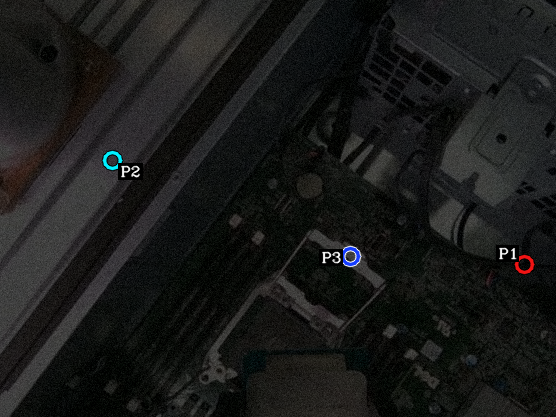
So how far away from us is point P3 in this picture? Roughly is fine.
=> roughly 0.33m
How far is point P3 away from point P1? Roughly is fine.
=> roughly 0.12m
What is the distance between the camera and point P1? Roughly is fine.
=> roughly 0.31m
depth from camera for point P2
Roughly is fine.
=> roughly 0.36m
